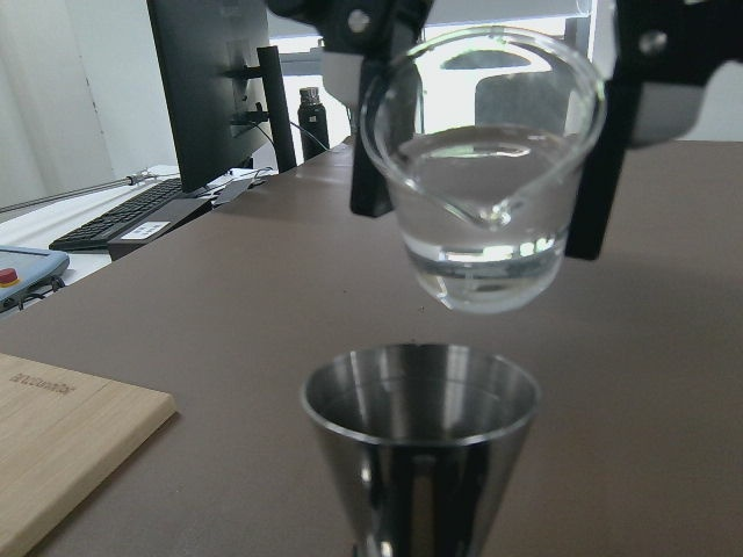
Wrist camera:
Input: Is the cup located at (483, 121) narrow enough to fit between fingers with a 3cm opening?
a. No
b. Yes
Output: a
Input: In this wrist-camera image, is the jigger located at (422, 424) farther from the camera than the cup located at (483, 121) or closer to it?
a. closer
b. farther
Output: b
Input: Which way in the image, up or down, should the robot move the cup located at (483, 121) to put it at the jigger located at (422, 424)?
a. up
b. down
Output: b
